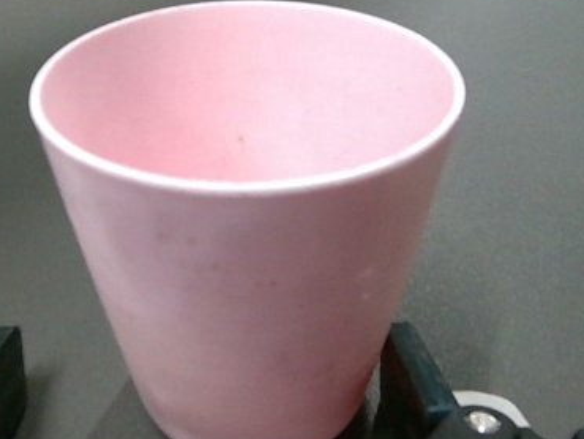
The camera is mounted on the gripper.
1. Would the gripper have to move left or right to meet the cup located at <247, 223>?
Right.
